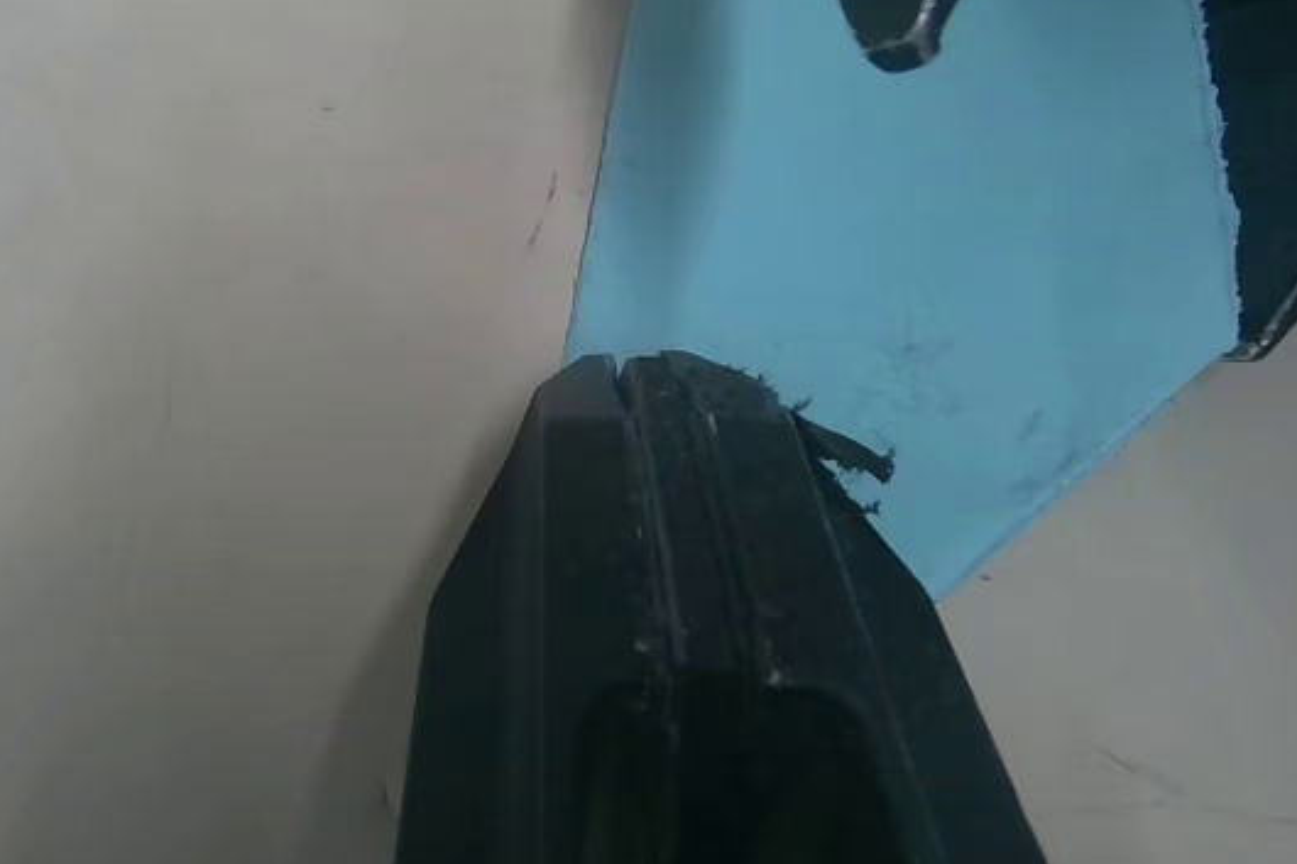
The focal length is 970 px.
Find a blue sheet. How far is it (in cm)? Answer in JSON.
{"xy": [967, 253], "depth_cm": 10.2}
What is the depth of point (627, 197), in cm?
10.9
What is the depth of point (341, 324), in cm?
11.0
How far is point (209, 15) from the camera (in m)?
0.137
